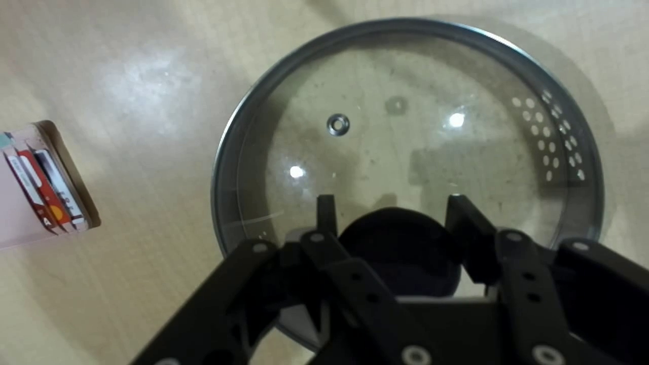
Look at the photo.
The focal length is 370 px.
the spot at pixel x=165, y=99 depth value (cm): 23.3
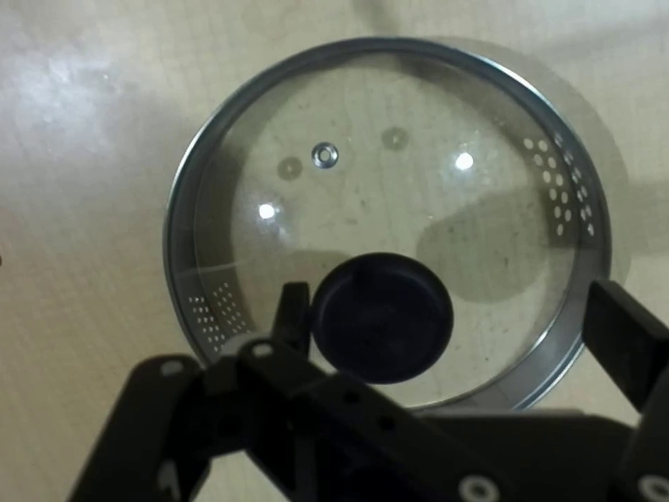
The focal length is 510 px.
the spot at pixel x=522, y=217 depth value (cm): 25.3
